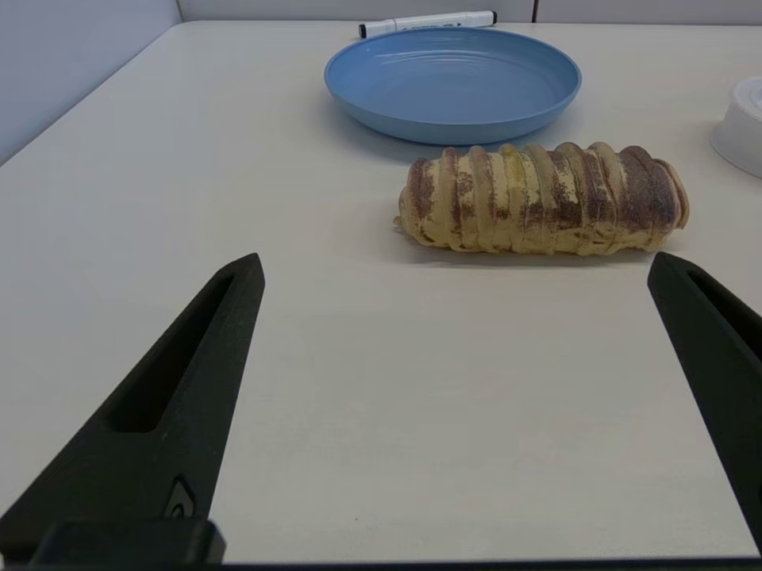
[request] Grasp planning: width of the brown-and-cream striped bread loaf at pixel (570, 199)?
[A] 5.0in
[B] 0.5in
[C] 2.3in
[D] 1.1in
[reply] C
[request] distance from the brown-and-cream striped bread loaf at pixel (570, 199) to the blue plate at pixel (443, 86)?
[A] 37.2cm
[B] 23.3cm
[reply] B
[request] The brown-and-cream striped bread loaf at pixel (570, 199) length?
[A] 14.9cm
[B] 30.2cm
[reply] A
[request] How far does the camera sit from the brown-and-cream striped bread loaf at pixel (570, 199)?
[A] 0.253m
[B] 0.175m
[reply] A
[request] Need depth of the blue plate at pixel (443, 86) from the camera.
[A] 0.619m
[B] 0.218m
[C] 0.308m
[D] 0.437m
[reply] D
